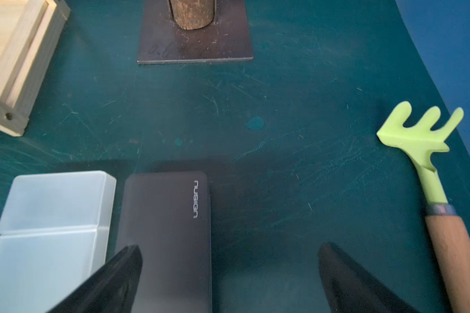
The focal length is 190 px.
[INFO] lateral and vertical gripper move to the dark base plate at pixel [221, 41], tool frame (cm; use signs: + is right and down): -0.8, -9.8
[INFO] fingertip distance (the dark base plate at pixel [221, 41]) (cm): 24.8
